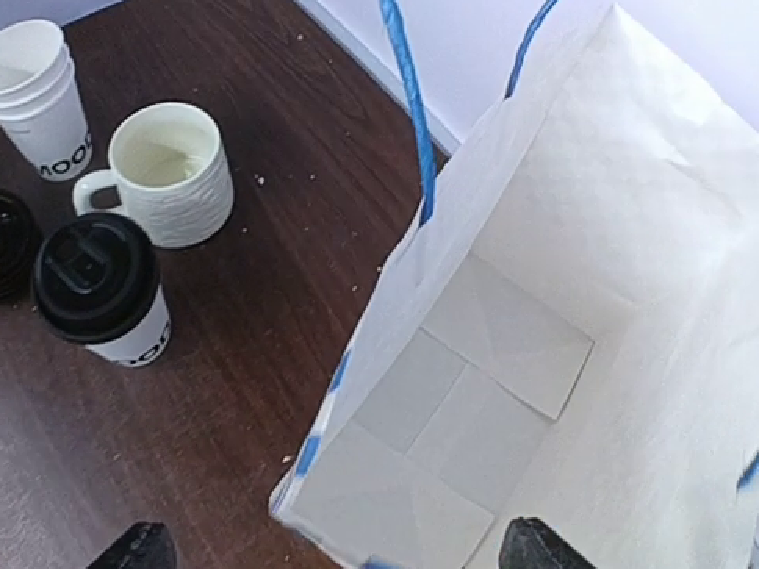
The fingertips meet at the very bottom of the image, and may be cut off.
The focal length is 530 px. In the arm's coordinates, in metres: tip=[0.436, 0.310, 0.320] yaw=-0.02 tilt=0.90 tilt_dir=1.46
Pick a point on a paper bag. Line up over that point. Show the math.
Paper bag: pixel (634, 182)
Spot straight below the gripper: (296, 537)
Offset right in the picture ≈ 0.204 m
Offset up in the picture ≈ 0.189 m
Picture right, in the arm's axes = (cos(yaw), sin(yaw)) = (cos(-0.02), sin(-0.02)) = (1.000, -0.020)
Picture up, in the arm's axes = (-sin(yaw), cos(yaw)) = (0.020, 1.000)
Move = offset right * picture right + offset up * picture up = 0.204 * (1.000, -0.020) + 0.189 * (0.020, 1.000) = (0.208, 0.185) m
New position = tip + move = (0.436, 0.310) + (0.208, 0.185) = (0.644, 0.495) m
Distance to move = sqrt(0.208^2 + 0.185^2) = 0.278 m
Lined up before the move (within 0.02 m)? 0.278 >= 0.02, so no
